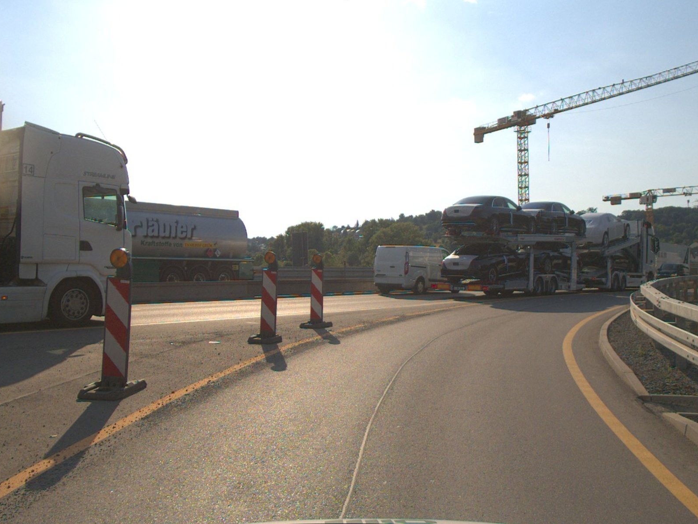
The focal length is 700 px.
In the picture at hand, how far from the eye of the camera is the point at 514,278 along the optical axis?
93.9ft

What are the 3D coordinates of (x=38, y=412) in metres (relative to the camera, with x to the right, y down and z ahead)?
(-2.93, 1.35, 6.63)

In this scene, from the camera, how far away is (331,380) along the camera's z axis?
8.60 metres

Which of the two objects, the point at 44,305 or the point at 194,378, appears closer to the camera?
the point at 194,378

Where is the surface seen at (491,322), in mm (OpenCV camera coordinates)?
(3380, 1360, 16744)

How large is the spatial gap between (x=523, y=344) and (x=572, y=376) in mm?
3246

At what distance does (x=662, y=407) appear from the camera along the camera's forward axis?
7.91 m

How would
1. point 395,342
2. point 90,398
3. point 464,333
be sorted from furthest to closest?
1. point 464,333
2. point 395,342
3. point 90,398

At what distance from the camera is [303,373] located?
9119 mm

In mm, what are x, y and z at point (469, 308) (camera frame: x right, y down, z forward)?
(3656, 1327, 21348)

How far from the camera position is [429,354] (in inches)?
431

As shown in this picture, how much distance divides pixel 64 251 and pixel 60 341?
2.62m

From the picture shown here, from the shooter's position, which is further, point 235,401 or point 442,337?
point 442,337

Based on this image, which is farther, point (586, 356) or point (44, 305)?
point (44, 305)

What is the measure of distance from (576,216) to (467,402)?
3125 centimetres

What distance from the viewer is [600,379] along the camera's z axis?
9191mm

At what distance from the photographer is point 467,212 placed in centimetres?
2640

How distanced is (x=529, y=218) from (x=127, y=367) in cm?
2315

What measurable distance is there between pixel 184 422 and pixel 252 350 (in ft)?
16.9

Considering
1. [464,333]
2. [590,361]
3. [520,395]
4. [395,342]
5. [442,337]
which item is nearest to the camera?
[520,395]

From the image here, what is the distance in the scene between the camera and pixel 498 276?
98.7ft

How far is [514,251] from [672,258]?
5429cm

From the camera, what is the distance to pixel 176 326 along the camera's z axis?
14.5 m
